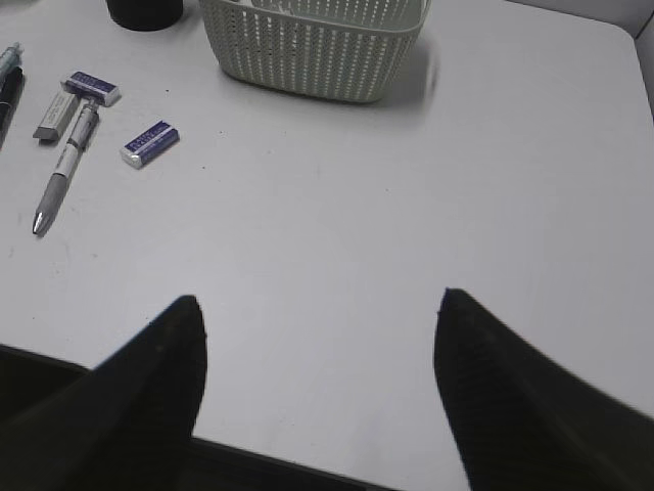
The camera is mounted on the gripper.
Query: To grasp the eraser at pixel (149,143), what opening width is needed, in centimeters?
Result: 2.2cm
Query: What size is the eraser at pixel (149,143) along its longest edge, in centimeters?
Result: Somewhere around 5.0cm.
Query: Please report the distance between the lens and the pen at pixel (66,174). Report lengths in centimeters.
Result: 40.8cm or so.
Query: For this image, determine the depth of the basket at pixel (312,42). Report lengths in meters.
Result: Close to 0.435m.
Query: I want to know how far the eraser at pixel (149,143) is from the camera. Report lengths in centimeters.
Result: Its depth is about 42.8cm.
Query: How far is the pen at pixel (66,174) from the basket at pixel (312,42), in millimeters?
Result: Somewhere around 230mm.
